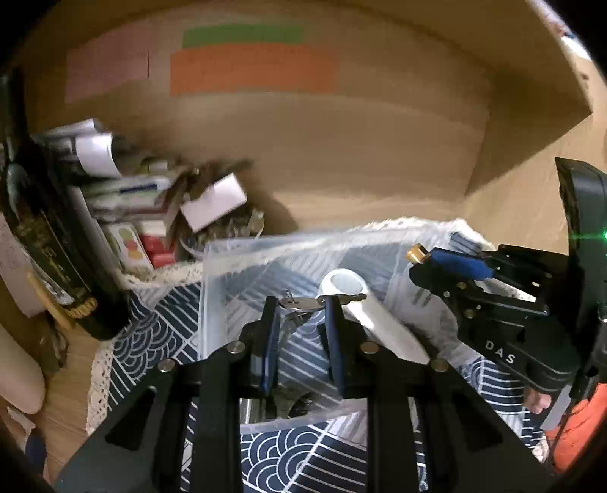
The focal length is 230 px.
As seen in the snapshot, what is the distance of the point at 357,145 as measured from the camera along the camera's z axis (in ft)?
1.00

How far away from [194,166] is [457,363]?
0.40 metres

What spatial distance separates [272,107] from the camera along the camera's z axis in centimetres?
25.0

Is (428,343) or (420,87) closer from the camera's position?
(428,343)

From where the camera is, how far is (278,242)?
8.55 inches

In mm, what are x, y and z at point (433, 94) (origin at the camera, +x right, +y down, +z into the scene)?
(201, -233, 261)

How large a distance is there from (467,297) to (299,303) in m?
0.10

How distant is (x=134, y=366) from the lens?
15.9 centimetres

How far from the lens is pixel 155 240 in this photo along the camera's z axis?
0.21m

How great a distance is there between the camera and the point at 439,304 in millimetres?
259

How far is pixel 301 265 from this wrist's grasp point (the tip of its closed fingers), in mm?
160

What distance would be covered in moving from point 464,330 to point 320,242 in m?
0.21

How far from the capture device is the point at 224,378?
0.205 feet

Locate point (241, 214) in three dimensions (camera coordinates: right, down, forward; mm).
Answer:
(-76, -38, 277)

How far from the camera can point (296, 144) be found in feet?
0.95

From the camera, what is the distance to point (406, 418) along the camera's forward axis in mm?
45

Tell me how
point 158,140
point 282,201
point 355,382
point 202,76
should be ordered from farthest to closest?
1. point 282,201
2. point 158,140
3. point 202,76
4. point 355,382

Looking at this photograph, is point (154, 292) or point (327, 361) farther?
point (154, 292)

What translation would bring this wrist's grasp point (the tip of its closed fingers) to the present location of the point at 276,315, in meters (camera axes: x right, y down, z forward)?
(-0.012, -0.002, -0.026)

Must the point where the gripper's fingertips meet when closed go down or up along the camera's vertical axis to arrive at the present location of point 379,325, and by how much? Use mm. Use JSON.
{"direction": "down", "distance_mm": 40}

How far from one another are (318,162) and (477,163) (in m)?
0.34

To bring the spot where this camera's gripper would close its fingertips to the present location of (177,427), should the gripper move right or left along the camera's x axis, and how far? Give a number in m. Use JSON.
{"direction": "left", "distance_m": 0.037}

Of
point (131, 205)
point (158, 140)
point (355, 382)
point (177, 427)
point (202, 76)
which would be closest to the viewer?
point (177, 427)

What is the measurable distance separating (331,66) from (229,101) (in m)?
0.13

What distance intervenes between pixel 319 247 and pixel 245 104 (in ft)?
0.67

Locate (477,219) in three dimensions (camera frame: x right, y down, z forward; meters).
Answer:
(0.353, -0.053, 0.374)
